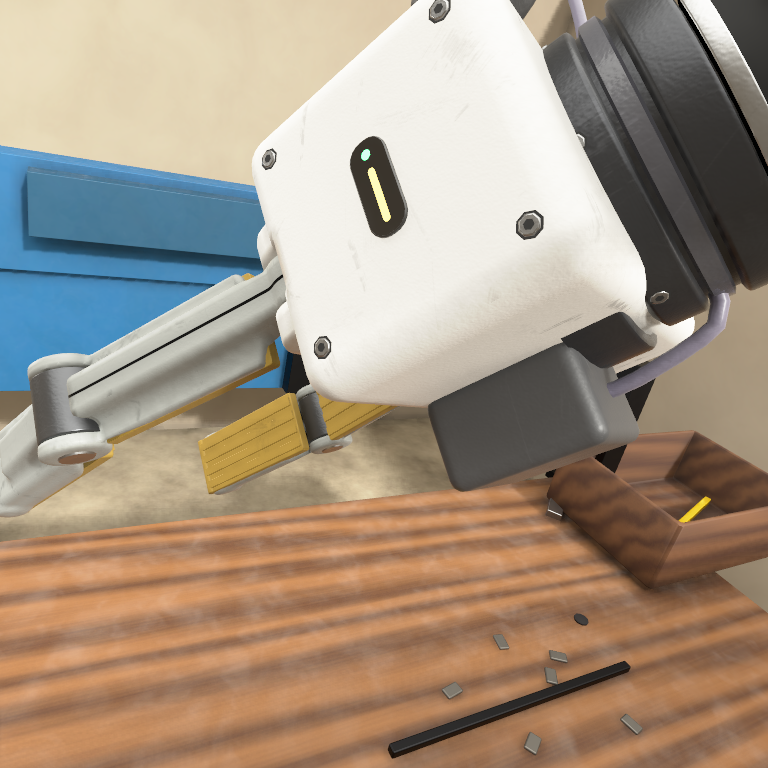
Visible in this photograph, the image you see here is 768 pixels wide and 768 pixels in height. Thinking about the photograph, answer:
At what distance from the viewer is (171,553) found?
2.455ft

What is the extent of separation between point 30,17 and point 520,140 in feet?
6.805

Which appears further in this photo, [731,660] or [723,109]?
[731,660]

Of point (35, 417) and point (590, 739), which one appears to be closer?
point (35, 417)

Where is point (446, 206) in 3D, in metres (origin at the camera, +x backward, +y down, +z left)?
(-0.093, -0.028, -0.010)

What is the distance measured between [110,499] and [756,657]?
1.774m

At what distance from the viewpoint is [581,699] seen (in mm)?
675

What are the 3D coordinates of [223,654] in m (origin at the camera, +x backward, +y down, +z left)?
(-0.630, 0.290, 0.172)

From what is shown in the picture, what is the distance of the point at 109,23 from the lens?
1.704m

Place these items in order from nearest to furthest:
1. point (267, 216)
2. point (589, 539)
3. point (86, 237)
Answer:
point (267, 216) → point (589, 539) → point (86, 237)

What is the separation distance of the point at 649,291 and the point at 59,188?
1.468 meters

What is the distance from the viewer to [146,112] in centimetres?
184.2

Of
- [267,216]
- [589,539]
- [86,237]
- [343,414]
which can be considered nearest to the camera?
[267,216]

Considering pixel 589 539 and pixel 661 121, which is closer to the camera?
pixel 661 121

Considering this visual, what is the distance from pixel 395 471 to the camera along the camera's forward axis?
2.427 m

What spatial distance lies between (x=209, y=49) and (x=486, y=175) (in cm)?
210.4

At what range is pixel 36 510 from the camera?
1783 mm

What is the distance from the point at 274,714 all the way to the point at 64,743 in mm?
184

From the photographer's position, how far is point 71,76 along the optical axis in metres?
1.719

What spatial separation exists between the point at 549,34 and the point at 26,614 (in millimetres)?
2579

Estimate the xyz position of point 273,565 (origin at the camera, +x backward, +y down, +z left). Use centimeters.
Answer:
(-76.7, 23.7, 14.4)

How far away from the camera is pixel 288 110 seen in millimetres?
2025

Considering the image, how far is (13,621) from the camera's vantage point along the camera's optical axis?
2.010 ft
